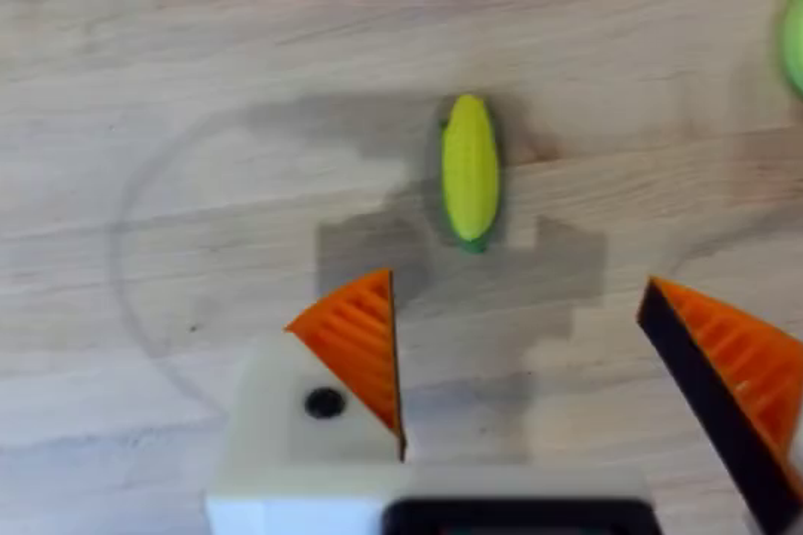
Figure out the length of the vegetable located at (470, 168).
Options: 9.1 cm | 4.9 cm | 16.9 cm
9.1 cm
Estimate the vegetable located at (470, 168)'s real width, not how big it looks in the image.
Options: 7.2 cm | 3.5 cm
3.5 cm
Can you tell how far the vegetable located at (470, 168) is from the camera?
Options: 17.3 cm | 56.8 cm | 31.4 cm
31.4 cm
